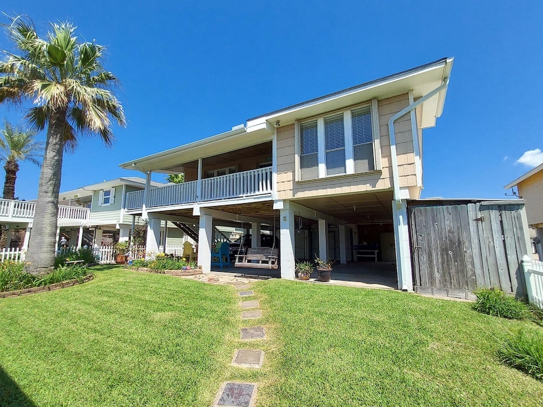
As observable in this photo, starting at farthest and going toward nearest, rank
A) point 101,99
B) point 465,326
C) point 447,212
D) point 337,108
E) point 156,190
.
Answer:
point 156,190 → point 101,99 → point 337,108 → point 447,212 → point 465,326

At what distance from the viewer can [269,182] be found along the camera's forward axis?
8.91 m

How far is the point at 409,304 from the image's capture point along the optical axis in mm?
5129

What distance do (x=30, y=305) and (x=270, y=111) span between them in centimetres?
850

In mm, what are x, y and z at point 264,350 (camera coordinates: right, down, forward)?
(-111, 2152, 3498)

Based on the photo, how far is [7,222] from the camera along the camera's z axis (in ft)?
48.9

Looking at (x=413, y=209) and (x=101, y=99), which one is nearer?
(x=413, y=209)

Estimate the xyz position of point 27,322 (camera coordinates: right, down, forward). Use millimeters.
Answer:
(-4692, 2272, 4435)

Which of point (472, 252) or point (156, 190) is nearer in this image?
point (472, 252)

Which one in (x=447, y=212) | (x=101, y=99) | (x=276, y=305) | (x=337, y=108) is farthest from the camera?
(x=101, y=99)

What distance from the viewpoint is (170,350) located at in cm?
338

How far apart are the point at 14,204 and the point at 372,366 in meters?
21.4

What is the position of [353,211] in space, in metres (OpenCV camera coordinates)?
(4.05, 0.41, 11.97)

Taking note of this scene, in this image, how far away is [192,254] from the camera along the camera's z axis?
13900 millimetres

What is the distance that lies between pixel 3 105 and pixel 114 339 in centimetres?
999

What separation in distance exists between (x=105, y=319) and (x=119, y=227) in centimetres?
1470

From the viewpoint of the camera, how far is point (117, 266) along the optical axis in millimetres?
12049

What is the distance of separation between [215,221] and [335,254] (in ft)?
26.6

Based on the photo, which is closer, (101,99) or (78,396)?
(78,396)

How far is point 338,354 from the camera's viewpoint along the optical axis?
327 centimetres

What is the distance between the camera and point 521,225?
5664 mm

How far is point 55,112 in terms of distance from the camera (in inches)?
326

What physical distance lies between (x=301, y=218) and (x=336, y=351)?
25.9 ft
